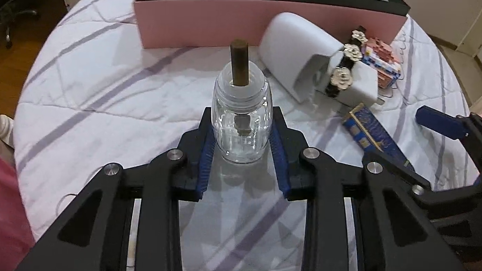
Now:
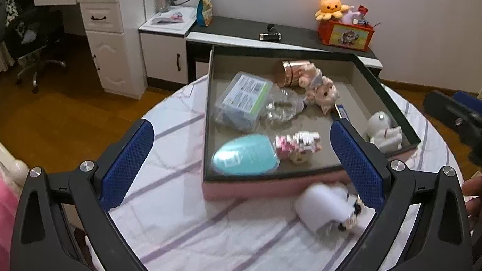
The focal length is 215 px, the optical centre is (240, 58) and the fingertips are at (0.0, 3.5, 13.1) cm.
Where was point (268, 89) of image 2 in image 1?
out of view
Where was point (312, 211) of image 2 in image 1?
[286, 48]
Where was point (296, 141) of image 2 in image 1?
out of view
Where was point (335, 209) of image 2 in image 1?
[320, 41]
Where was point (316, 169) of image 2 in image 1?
out of view
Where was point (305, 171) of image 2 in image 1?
out of view
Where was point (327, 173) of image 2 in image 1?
[301, 1]
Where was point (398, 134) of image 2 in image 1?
out of view
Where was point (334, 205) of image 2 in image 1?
[317, 37]
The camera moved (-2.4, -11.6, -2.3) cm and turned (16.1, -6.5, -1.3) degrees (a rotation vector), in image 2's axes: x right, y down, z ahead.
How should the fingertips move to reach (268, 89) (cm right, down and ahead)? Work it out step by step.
Match in image 1: out of view, so can't triangulate
Depth by eye ≈ 31.1 cm
Right of the camera ≈ 4.2 cm
Down from the camera ≈ 4.5 cm
Offset = (right, down, depth) - fingertips = (4.2, 4.5, 31.1) - (0.0, 3.5, 13.1) = (4.2, 1.0, 18.0) cm
Between the fingers? no
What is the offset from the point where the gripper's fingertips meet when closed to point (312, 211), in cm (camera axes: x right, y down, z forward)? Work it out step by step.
Match in image 1: (286, 48)
Lens distortion: too large to triangulate
Depth by eye ≈ 16.1 cm
Right of the camera ≈ 7.1 cm
Down from the camera ≈ 15.0 cm
Offset = (right, down, depth) - fingertips = (7.1, 15.0, 16.1) - (0.0, 3.5, 13.1) = (7.1, 11.5, 3.0) cm
Between the fingers? no
